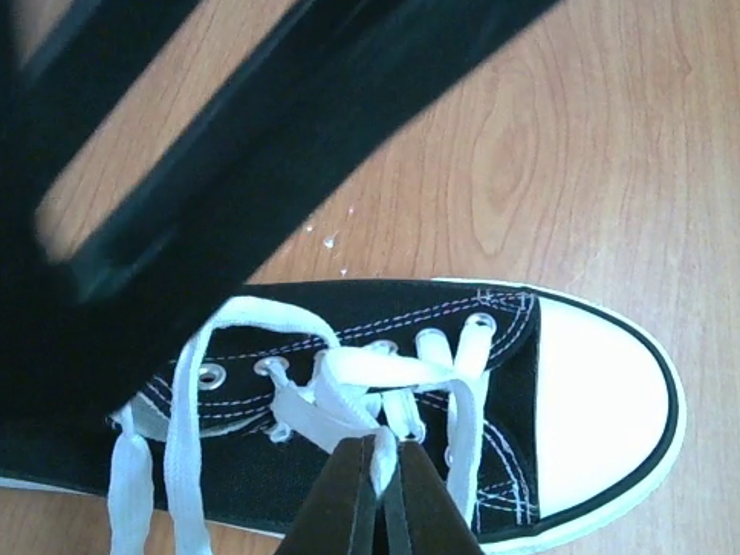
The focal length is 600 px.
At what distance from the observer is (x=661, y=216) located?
9.98 inches

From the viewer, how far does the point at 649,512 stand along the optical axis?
0.211 m

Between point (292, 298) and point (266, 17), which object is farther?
point (266, 17)

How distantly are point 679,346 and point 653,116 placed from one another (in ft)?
0.356

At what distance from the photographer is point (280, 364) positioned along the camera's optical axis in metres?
0.165

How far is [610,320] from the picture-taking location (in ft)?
0.644

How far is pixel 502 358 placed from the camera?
181mm

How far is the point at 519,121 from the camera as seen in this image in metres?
0.264

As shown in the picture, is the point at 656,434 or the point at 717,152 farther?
the point at 717,152

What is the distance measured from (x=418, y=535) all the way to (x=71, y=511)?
173 millimetres

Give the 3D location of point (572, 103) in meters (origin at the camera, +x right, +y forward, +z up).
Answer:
(0.093, 0.270, 0.080)

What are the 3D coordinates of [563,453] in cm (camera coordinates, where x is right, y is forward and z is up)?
(5.8, 17.9, -5.2)

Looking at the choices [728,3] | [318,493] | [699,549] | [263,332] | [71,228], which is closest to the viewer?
[318,493]

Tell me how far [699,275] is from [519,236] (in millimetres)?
77

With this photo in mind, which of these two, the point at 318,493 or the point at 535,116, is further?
the point at 535,116

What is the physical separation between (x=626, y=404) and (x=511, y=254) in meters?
0.078

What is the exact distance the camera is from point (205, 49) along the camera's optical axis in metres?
0.262

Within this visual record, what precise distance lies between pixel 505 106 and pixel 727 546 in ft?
0.630

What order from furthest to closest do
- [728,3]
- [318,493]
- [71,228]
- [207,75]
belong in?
[728,3], [207,75], [71,228], [318,493]

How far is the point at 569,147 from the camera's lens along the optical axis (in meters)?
0.262

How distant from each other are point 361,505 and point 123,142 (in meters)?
0.213

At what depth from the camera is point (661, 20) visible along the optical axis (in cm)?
29.3

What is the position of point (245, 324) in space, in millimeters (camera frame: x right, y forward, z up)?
(-36, 173, -14)
